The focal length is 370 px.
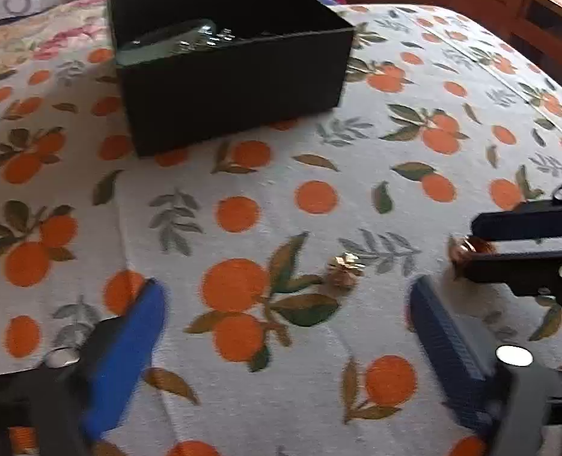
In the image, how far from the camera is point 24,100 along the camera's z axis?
8.23 inches

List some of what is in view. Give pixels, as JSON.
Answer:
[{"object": "pale green bangle", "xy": [169, 40]}]

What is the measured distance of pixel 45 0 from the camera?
53.52 inches

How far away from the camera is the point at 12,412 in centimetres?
5.7

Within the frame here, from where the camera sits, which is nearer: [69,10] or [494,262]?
[494,262]

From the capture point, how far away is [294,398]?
0.12 metres

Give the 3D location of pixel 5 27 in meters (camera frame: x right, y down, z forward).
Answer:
(-0.961, -0.646, 0.862)

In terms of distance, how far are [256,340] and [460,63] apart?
295 mm

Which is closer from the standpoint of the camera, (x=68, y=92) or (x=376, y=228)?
(x=376, y=228)

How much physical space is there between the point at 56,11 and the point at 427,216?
4.470 ft

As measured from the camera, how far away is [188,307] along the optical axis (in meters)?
0.14

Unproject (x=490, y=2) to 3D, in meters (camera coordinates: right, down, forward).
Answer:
(0.757, -0.785, 0.981)

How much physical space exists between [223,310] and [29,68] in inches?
10.20

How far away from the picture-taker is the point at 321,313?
14.5cm

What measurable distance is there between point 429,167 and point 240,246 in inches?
4.63

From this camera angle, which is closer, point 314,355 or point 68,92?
point 314,355

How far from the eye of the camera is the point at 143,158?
0.608 ft

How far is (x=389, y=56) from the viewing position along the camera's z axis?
0.897 feet
